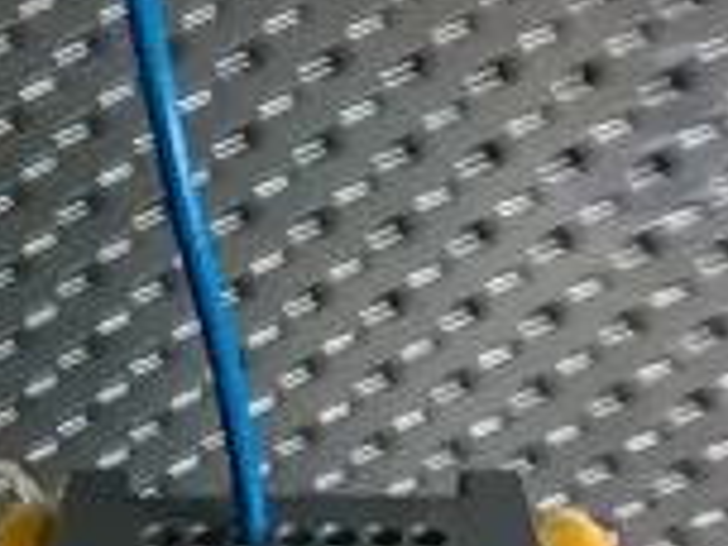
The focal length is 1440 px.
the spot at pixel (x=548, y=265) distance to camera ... 361 millimetres
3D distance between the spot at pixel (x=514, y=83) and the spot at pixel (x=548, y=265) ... 46 millimetres
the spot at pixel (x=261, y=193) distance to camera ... 360 millimetres
